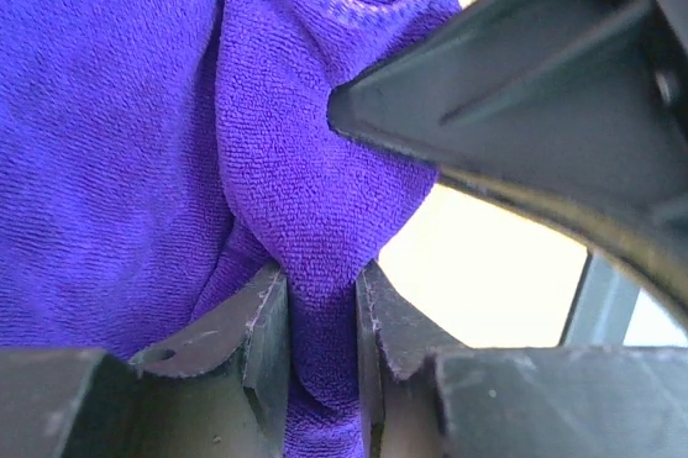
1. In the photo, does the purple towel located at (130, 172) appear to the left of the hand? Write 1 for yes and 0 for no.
1
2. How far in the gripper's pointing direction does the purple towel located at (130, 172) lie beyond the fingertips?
0.6 centimetres
